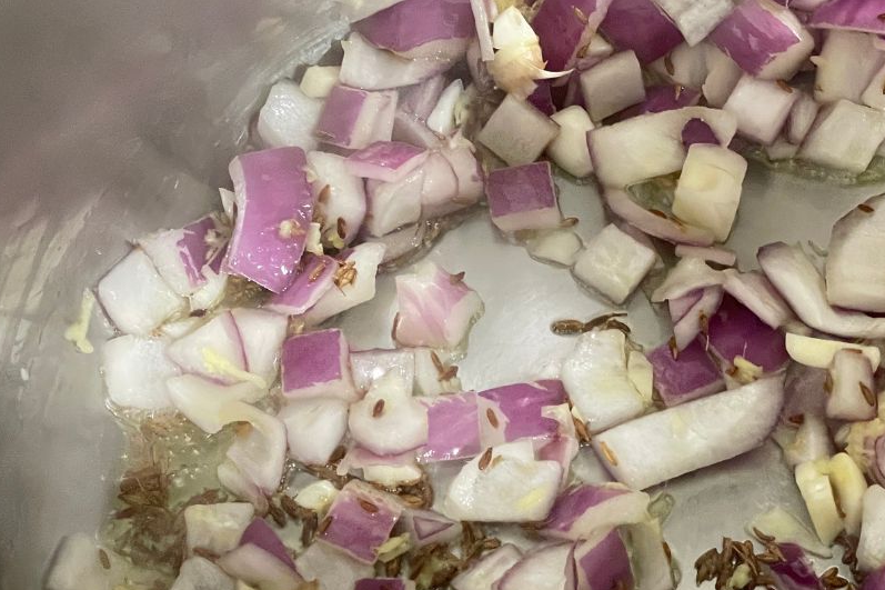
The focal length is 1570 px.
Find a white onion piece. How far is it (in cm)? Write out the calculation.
Position in the image: (692, 433)
Endpoints: (605, 466), (784, 399)
Span in pixels = √((784 - 605)² + (466 - 399)²) = 191 px
Real span ≈ 3.3 cm
Depth = focal length × real span / span in pixels = 1570 × 3.3 / 191 = 27.1 cm
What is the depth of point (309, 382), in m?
0.273
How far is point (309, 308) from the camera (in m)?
0.280
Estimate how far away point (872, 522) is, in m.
0.263
